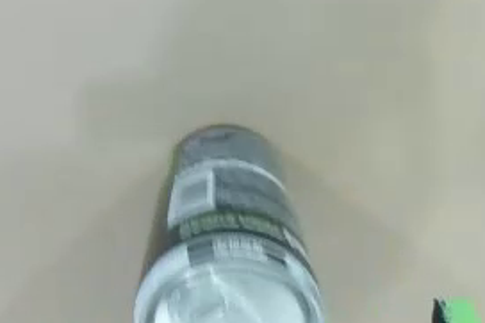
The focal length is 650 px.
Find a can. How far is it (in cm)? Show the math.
Pixel: (227, 306)
Edges: (143, 270), (311, 270)
Span in pixels = 311 - 143 = 168 px
Actual span ~ 4.7 cm
Depth = focal length * actual span / span in pixels = 650 * 4.7 / 168 = 18.2 cm
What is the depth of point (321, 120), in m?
0.295
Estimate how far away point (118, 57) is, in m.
0.284
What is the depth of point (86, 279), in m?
0.317
